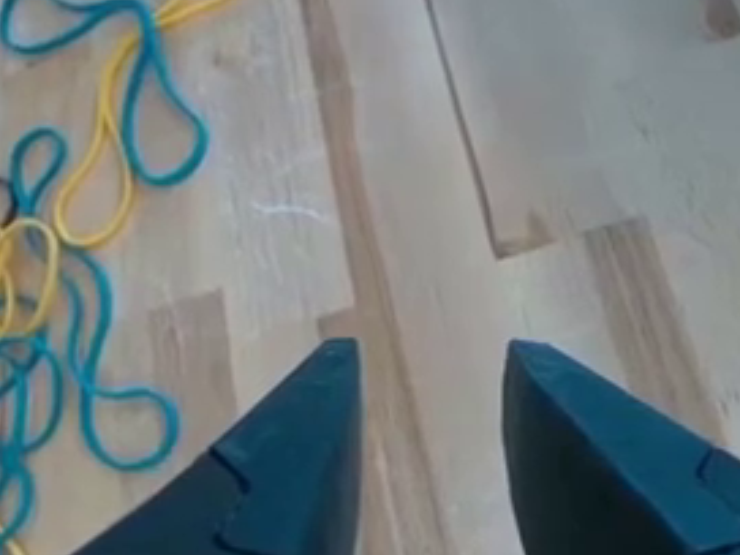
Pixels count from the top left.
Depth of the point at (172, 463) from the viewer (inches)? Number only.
10.8
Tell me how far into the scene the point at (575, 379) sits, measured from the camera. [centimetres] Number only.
9.5
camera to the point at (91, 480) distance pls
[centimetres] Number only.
28.2
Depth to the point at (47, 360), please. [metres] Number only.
0.303
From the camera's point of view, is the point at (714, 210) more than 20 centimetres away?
yes
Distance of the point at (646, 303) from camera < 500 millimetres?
yes
